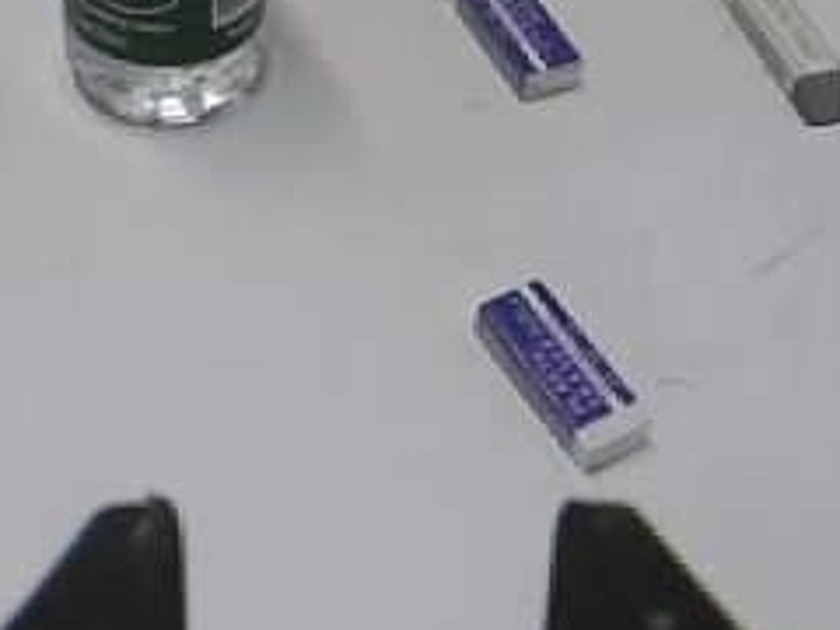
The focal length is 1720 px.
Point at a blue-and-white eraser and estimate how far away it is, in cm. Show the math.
Pixel: (582, 400)
Opposite edges: (500, 294), (625, 454)
Size in pixels = sqrt((625 - 500)**2 + (454 - 294)**2) = 203 px
Real size ~ 5.1 cm
Depth = focal length * real size / size in pixels = 1720 * 5.1 / 203 = 43.2 cm
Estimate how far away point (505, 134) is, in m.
0.49
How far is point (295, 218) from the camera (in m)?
0.47
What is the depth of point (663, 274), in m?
0.46
